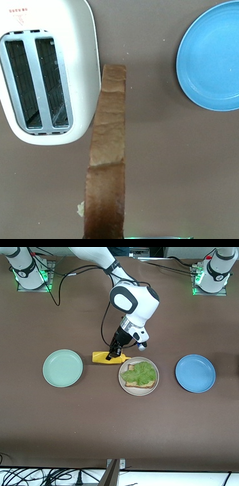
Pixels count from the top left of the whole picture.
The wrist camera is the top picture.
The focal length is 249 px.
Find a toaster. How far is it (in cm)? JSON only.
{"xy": [40, 66], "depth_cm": 34.3}
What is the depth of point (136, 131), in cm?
55.6
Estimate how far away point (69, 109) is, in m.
0.364
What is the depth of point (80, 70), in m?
0.345
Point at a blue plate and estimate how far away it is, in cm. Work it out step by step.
Location: (230, 55)
Edge pixels: (231, 1), (231, 109)
Span in the image = 109 − 1 = 108 px
Actual span ≈ 19.9 cm
Depth = focal length × actual span ÷ span in the image = 249 × 19.9 ÷ 108 = 45.9 cm
